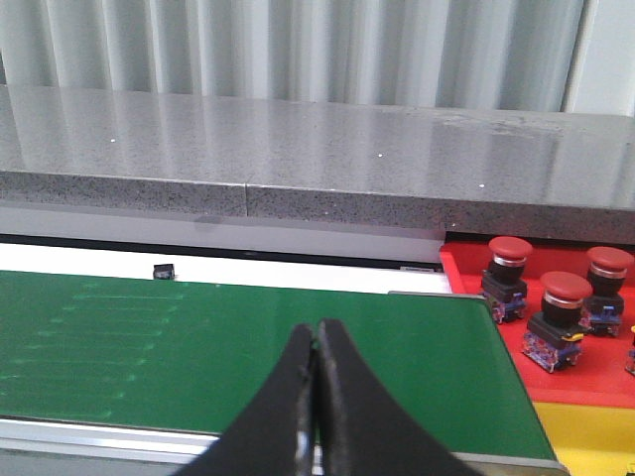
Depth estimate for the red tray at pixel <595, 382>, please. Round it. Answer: 15 in
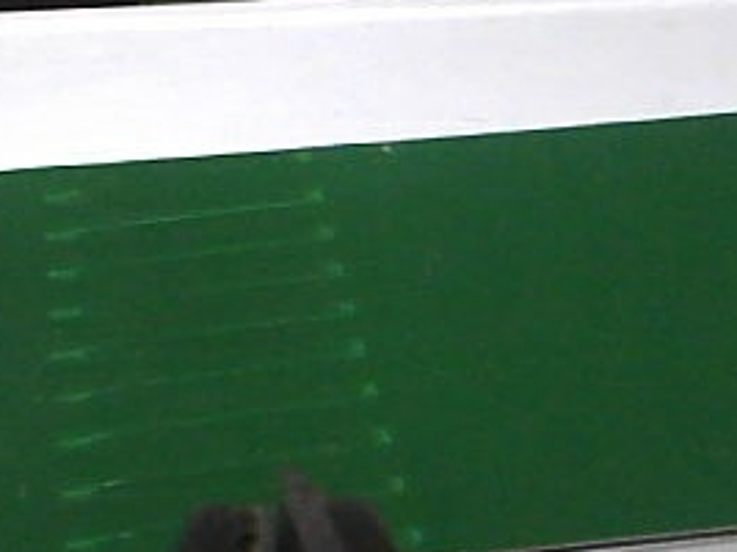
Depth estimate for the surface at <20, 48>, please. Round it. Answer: 21 in
